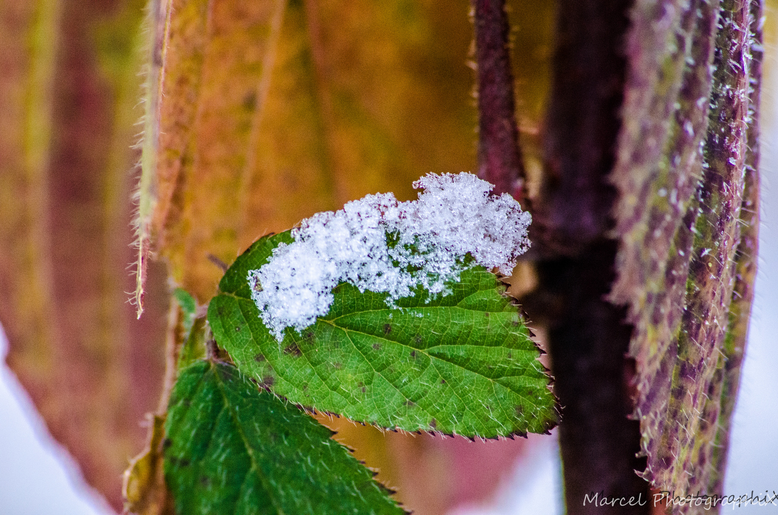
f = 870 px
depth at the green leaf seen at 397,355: 0.075 m.
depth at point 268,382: 0.076 m.
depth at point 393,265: 0.075 m.
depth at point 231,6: 0.100 m.
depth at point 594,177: 0.102 m.
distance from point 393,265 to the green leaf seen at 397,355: 0.008 m.
